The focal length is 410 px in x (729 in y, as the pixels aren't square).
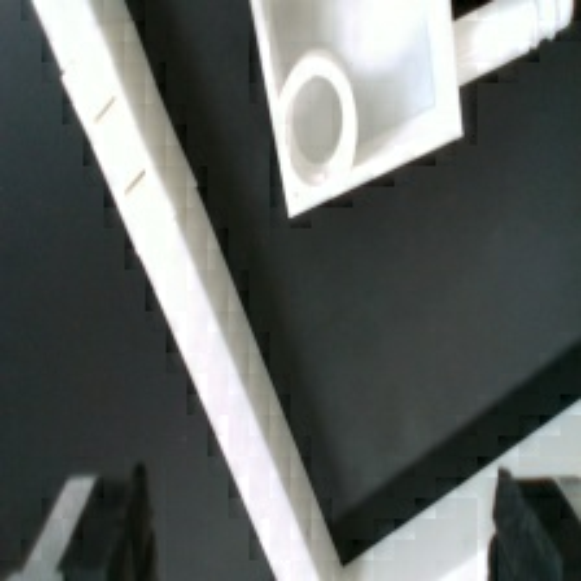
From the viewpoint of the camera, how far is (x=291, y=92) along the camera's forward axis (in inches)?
6.29

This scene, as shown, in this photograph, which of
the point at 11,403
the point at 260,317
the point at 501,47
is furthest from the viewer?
the point at 11,403

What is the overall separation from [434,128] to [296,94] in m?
0.061

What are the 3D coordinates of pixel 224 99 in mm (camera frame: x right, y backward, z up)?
(-33, -193, 49)

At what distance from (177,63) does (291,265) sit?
0.251ft

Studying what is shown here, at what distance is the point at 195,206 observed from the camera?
0.196 meters

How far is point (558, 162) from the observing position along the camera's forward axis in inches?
7.33

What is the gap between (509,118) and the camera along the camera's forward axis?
0.603 feet

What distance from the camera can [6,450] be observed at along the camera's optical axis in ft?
0.810

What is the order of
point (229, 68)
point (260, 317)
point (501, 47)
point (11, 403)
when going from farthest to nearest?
point (11, 403) → point (260, 317) → point (229, 68) → point (501, 47)

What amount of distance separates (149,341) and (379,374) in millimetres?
125

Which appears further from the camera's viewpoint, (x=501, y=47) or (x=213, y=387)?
(x=213, y=387)

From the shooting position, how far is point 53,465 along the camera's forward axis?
24.6cm

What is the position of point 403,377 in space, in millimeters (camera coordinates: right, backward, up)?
(57, -216, -27)

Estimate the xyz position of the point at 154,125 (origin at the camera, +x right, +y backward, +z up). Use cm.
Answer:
(-6.2, -18.1, 4.0)

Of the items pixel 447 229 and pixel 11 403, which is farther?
pixel 11 403

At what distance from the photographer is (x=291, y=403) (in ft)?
0.739

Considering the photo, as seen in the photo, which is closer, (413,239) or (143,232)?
(143,232)

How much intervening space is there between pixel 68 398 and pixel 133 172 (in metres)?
0.109

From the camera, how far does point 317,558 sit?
21.7cm

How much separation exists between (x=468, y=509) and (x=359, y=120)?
129 mm

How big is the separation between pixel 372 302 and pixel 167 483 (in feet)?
0.442

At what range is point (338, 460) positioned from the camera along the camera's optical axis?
23.0 cm
